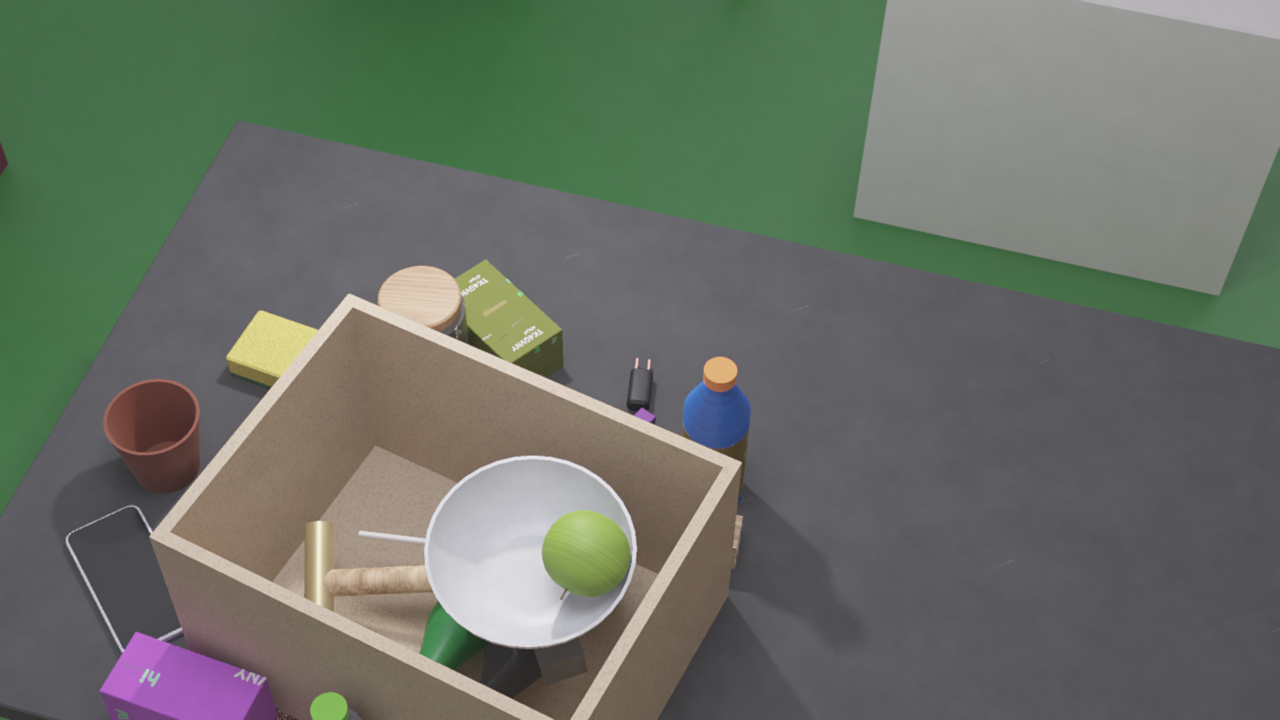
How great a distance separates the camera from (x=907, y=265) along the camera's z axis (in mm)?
3073

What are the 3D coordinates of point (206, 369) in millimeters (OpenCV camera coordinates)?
(-450, 10, 1916)

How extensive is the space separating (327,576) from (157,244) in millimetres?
1545

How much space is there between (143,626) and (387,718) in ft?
0.976

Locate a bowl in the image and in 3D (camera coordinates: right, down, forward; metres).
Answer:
[506, 551], at (-0.117, 0.168, 1.619)

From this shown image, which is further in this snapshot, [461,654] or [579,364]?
[579,364]

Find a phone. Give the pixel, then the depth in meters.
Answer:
[125, 576], 1.750 meters

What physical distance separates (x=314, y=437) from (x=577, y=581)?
0.329 m

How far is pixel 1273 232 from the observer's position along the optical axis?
313.2cm

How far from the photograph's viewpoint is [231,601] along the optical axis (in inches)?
60.73

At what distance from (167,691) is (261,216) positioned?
2.068 feet

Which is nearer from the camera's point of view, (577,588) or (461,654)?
(577,588)

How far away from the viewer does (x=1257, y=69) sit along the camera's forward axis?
8.758ft

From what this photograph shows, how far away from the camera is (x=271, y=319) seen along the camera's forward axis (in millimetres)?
1918

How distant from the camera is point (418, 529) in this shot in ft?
5.884

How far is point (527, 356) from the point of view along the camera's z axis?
1.863 metres

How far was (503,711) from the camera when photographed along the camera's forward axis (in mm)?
1435

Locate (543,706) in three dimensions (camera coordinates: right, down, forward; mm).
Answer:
(-88, 315, 1678)
